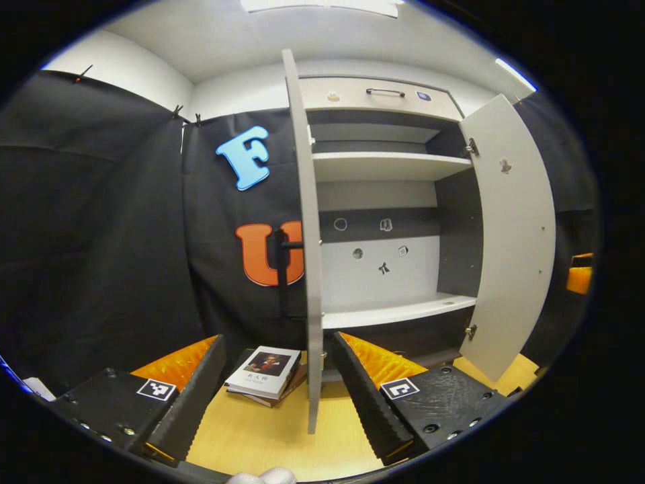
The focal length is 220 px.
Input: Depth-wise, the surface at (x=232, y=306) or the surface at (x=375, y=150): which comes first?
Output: the surface at (x=375, y=150)
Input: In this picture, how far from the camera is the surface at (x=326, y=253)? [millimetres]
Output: 691 millimeters
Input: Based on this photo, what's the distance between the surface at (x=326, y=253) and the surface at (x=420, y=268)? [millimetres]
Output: 346 millimeters
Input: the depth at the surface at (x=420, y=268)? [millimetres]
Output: 712 millimeters
